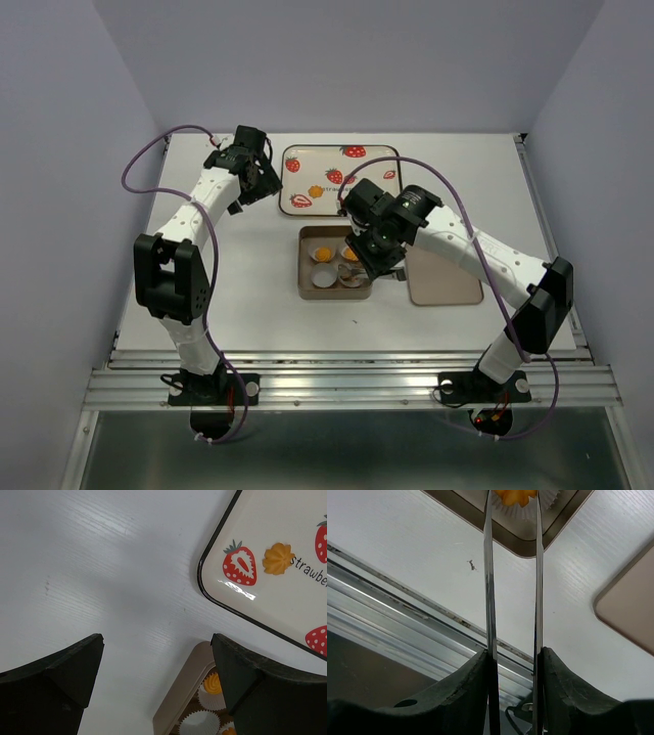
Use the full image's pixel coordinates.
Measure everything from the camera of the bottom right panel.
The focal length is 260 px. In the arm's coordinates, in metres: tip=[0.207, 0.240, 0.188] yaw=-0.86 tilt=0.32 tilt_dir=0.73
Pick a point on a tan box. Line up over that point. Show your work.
Tan box: pixel (466, 509)
Spot straight below the gripper: (521, 561)
Gap right in the picture ≈ -0.048 m
Gap up in the picture ≈ 0.060 m
Picture right, in the arm's axes = (cos(yaw), sin(yaw)) = (cos(-0.86), sin(-0.86)) = (0.652, -0.758)
Picture up, in the arm's axes = (-sin(yaw), cos(yaw)) = (0.758, 0.652)
Move = gap right * picture right + gap up * picture up = -0.048 * (0.652, -0.758) + 0.060 * (0.758, 0.652) = (0.014, 0.076) m
Target = tip + move = (0.207, 0.240) + (0.014, 0.076) = (0.221, 0.316) m
Length of the move = sqrt(0.014^2 + 0.076^2) = 0.077 m
Lined up before the move (within 0.02 m)? 0.077 >= 0.02, so no
